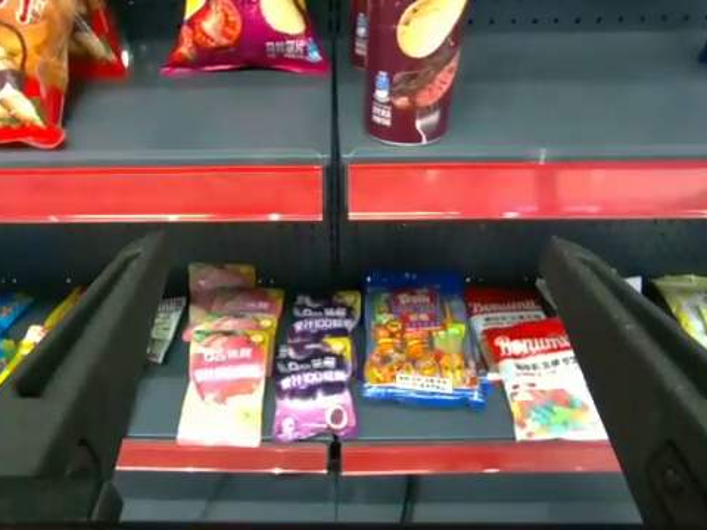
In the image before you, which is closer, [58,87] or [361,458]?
[58,87]

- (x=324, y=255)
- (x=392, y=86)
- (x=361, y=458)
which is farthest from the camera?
(x=324, y=255)

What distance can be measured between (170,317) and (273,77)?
44.6 centimetres

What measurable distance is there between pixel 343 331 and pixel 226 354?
17.8cm

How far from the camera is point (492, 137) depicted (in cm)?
35.2

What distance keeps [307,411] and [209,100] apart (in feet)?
1.32

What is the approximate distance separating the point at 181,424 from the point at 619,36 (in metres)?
0.71

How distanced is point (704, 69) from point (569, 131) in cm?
23.5

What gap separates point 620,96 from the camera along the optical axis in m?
0.42

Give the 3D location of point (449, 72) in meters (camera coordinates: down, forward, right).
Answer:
(-0.132, 0.333, 0.067)

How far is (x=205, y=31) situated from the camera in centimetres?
44.8

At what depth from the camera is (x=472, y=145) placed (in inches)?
13.61

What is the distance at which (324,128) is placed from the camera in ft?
1.23

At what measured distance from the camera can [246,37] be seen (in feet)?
1.48

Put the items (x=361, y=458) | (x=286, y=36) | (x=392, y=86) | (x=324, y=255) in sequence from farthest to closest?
(x=324, y=255)
(x=361, y=458)
(x=286, y=36)
(x=392, y=86)

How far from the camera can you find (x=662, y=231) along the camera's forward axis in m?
0.80

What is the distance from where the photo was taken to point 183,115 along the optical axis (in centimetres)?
39.8

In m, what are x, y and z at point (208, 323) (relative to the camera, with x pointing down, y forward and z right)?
(0.090, 0.717, -0.221)

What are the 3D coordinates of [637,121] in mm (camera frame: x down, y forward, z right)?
(-109, 375, 215)

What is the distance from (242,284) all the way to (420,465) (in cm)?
39.7

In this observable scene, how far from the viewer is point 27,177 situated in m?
0.34

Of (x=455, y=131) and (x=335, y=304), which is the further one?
(x=335, y=304)

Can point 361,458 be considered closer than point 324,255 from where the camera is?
Yes
